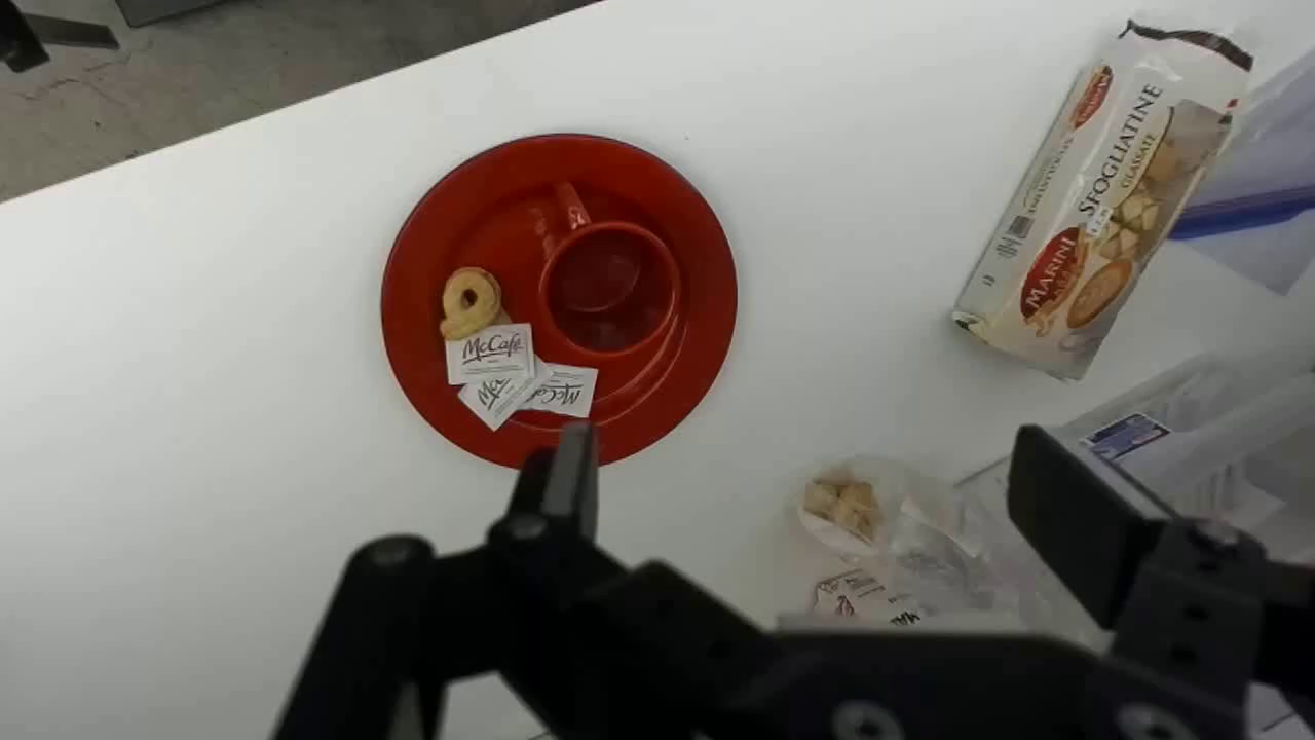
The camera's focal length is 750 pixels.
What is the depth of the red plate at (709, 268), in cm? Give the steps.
Physical size ≈ 25.6 cm
Edges: (380, 307), (735, 292)
Size in the image = √((735 - 380)² + (307 - 292)²) = 355 px
Depth = focal length · physical size / size in the image = 750 · 25.6 / 355 = 54.1 cm
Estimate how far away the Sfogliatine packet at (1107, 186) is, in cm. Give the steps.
Physical size ≈ 11.1 cm
Edges: (1038, 148), (1173, 223)
Size in the image = √((1173 - 1038)² + (223 - 148)²) = 154 px
Depth = focal length · physical size / size in the image = 750 · 11.1 / 154 = 54.1 cm
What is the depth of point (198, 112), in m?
1.227
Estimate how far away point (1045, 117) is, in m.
0.601
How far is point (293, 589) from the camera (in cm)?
61.2
